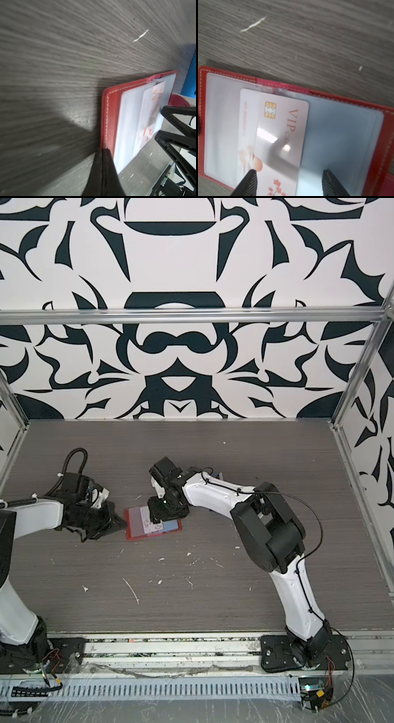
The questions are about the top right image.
In 3D, how far are the fingertips from the pale VIP card at pixel column 282, row 136?
=> Approximately 2.7 centimetres.
